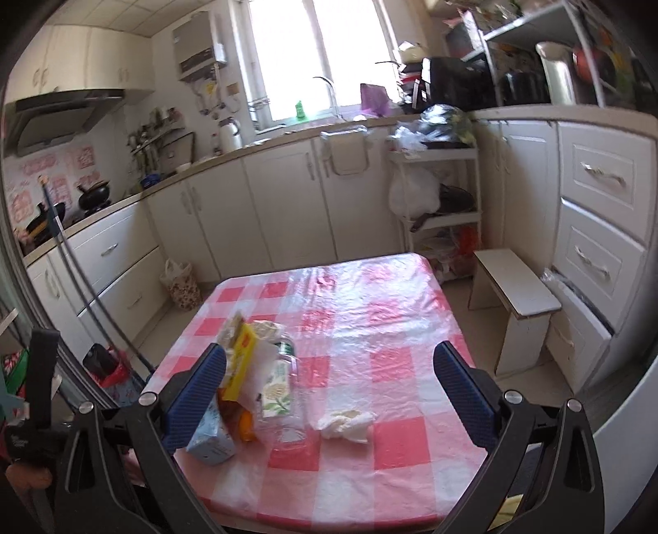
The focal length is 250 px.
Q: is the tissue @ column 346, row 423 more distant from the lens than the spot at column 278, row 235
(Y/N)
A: N.
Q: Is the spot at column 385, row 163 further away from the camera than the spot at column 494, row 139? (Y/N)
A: Y.
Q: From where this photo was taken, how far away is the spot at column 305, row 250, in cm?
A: 138.8
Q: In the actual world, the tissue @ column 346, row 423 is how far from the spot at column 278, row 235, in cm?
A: 121.6
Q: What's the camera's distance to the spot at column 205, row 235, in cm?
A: 137.5
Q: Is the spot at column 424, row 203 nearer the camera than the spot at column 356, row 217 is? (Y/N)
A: Y.
